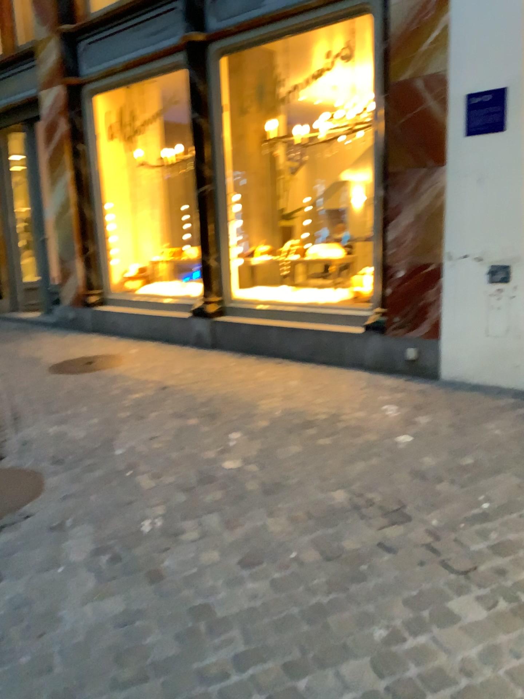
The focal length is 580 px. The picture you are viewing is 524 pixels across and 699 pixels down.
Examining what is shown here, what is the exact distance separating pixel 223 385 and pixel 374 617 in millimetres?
2858

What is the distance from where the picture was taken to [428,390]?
4.24 meters

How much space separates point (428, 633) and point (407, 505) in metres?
0.81

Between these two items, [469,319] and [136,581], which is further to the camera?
[469,319]

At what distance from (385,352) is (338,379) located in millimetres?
553

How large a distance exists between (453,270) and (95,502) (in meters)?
2.99

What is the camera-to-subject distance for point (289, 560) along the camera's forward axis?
2.21m

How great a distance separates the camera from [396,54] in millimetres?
4348

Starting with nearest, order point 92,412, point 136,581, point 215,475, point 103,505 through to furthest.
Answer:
point 136,581, point 103,505, point 215,475, point 92,412

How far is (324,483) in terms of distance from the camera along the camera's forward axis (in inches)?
111

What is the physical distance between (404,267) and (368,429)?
1647 millimetres

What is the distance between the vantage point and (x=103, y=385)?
4.80m

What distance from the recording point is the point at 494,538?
7.48ft

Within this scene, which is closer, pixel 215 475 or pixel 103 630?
pixel 103 630

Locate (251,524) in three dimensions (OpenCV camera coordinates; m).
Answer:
(-0.04, 0.78, 2.49)

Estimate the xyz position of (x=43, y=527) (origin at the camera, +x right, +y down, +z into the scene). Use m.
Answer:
(-0.97, 0.83, 2.61)

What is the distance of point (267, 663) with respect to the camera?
1.71m

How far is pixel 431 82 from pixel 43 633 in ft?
13.5

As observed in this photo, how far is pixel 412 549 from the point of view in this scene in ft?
7.37

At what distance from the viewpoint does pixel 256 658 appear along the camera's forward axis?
174cm

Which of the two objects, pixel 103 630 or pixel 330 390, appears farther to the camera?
pixel 330 390

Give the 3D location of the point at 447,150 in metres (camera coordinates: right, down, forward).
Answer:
(1.34, -1.38, 4.19)

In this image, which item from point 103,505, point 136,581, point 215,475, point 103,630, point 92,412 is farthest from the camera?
point 92,412
